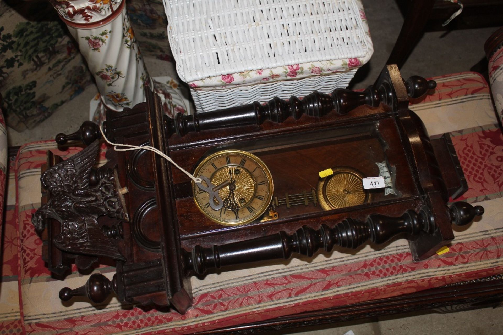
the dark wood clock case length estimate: 0.8 m
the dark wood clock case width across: 0.3 m
